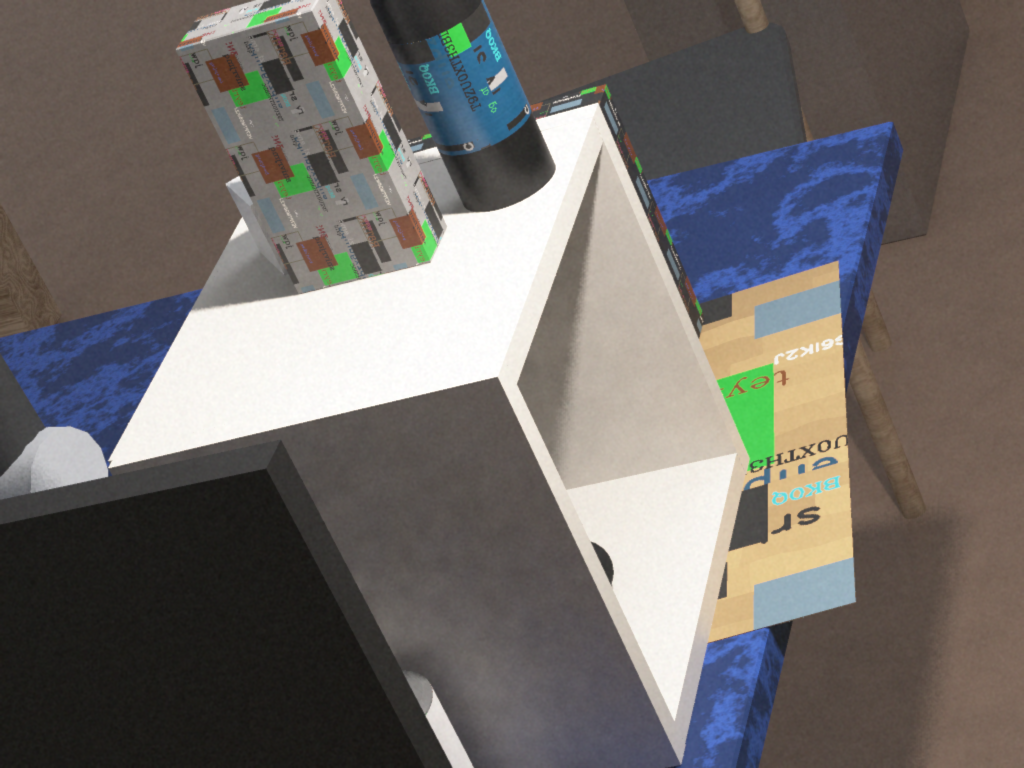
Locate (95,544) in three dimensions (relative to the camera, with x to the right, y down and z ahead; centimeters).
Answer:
(-17.4, 6.7, 114.5)

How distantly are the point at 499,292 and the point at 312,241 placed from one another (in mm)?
136

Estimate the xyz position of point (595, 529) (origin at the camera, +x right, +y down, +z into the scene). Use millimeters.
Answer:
(54, 94, 1771)

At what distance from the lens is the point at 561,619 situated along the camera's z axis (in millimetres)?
1518

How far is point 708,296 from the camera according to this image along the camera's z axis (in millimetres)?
2012

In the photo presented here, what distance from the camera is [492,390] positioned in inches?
56.68

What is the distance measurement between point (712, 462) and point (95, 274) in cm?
295.0

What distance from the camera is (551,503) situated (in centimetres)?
147.4

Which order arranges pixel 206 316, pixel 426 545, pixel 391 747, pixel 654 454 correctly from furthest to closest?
pixel 654 454 > pixel 206 316 > pixel 426 545 > pixel 391 747

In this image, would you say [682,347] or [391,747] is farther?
[682,347]

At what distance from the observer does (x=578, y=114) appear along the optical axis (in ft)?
5.491

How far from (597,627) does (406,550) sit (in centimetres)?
11.4

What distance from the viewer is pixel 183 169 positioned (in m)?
4.848

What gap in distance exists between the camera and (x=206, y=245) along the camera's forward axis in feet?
14.838

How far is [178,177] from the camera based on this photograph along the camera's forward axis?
15.830 feet

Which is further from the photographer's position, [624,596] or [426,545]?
[624,596]

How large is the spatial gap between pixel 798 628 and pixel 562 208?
1488 mm

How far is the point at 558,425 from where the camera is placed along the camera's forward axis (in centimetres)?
179.8

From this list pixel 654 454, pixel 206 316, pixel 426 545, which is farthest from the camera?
pixel 654 454

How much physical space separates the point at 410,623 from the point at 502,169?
26.9 cm

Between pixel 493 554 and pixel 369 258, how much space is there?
0.201m

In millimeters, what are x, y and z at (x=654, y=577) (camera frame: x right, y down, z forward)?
(88, 120, 1698)

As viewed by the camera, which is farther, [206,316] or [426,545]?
[206,316]
